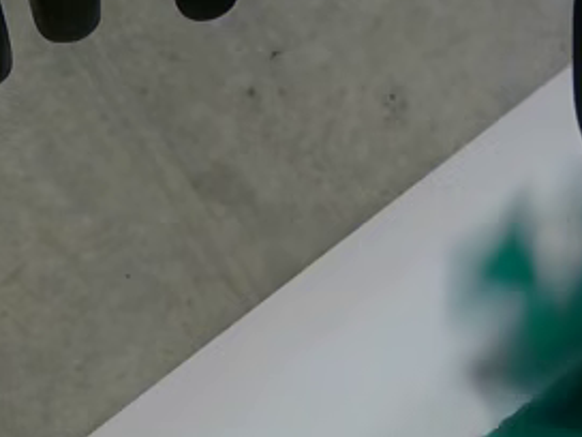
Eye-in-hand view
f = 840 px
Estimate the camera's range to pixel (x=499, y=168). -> Around 0.680 metres
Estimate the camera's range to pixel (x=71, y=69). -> Around 0.679 metres
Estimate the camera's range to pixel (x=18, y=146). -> Around 0.660 metres
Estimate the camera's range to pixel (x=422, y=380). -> Around 0.420 metres
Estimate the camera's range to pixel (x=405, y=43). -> Around 0.798 metres
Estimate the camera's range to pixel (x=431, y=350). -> Around 0.446 metres
